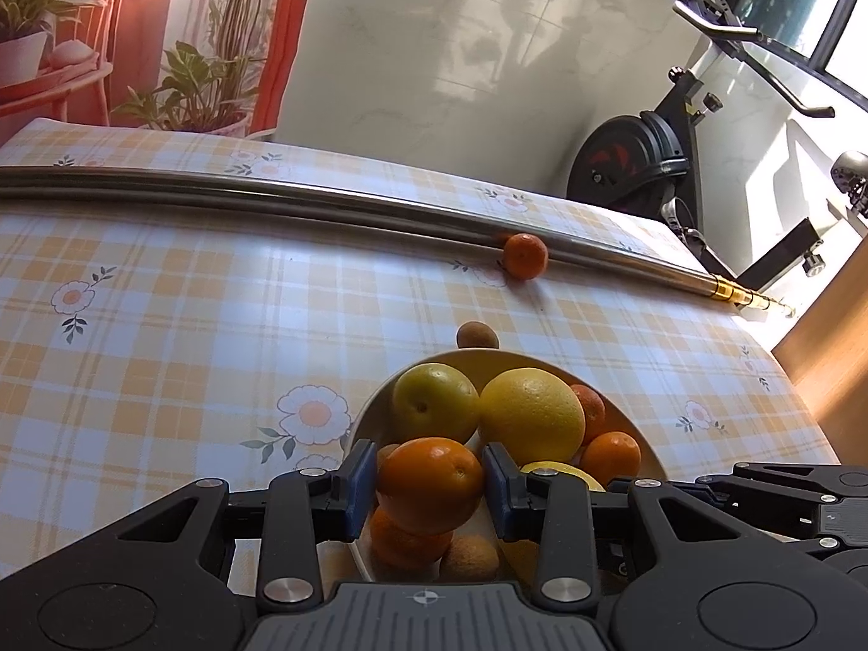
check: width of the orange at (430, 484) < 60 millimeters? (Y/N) Y
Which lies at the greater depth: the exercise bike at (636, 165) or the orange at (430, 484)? the exercise bike
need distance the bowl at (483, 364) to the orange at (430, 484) 160 millimeters
